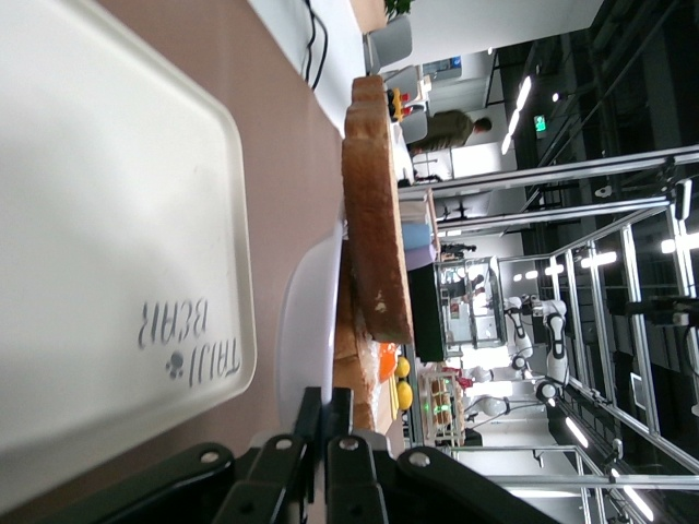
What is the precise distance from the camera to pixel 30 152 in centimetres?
21.6

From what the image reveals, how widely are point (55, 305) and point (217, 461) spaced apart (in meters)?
0.168

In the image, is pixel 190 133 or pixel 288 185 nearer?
pixel 190 133

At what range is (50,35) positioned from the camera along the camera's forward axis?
0.235m

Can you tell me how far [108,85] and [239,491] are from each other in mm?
280

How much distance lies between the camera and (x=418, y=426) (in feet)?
6.163

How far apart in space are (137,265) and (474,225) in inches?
70.35

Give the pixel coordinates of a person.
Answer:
(446, 130)

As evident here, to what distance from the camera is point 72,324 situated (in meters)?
0.229

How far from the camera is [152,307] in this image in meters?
0.291

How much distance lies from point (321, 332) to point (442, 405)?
2.082 meters

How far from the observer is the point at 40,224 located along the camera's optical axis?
0.711ft

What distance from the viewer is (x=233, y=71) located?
45.8 centimetres

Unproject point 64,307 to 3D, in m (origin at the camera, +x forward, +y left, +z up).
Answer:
(0.225, 0.155, -0.022)

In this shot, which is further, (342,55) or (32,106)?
(342,55)

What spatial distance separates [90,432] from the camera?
9.09 inches

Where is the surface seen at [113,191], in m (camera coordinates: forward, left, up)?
(0.267, 0.152, 0.048)

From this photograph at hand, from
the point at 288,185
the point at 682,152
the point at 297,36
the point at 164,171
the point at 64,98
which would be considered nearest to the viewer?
the point at 64,98
